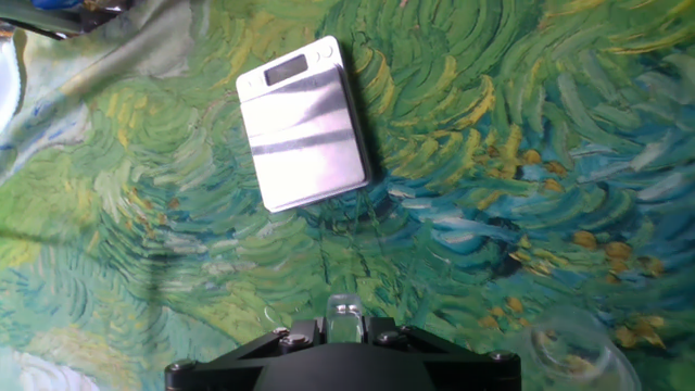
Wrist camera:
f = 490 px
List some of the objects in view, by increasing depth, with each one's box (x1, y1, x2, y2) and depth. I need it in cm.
clear plastic cup: [508, 306, 641, 391], 34.1 cm
silver digital scale: [237, 36, 370, 212], 41.1 cm
white plate: [0, 38, 21, 134], 58.3 cm

